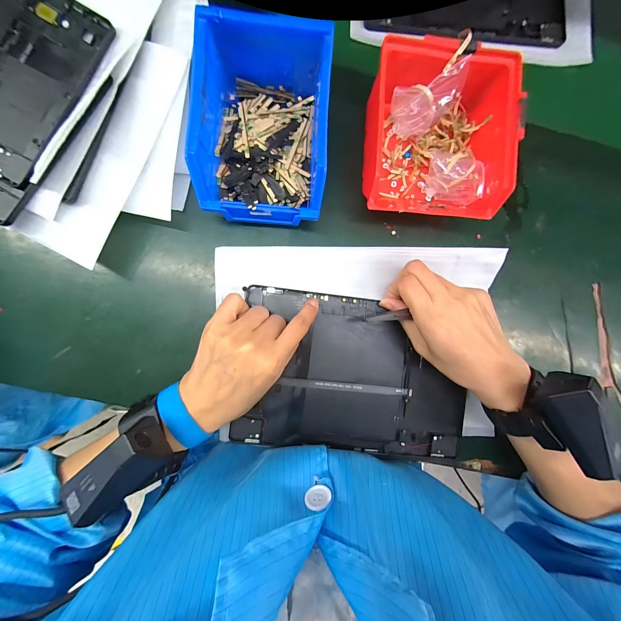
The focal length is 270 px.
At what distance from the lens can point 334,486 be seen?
209mm

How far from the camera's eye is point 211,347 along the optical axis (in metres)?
0.206

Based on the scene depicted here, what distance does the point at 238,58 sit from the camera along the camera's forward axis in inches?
9.25

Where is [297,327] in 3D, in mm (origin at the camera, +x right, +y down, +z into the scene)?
(-12, 15, 228)

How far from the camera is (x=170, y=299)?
0.864 ft

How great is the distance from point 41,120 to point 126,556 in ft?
1.066

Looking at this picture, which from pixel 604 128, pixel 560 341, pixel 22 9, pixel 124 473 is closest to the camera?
pixel 124 473

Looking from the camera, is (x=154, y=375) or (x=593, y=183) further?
(x=593, y=183)

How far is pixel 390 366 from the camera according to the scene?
10.99 inches

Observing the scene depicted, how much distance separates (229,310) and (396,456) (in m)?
0.224

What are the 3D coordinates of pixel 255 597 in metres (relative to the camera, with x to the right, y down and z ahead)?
(-0.027, 0.138, 0.128)

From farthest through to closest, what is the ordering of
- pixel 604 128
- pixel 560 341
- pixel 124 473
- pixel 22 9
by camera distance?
pixel 604 128 → pixel 560 341 → pixel 22 9 → pixel 124 473

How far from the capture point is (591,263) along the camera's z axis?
30.1 cm

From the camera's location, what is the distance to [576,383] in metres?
0.183

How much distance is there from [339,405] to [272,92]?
12.48 inches

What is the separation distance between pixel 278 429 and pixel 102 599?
0.503 feet

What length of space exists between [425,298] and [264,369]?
5.69 inches

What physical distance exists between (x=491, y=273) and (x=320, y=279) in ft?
0.576

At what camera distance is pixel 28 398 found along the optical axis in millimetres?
396

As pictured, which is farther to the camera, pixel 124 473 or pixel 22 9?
pixel 22 9

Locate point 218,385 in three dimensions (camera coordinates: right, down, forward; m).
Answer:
(-0.071, 0.058, 0.205)

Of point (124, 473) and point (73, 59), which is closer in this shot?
point (124, 473)

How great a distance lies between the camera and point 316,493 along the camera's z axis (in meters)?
0.200
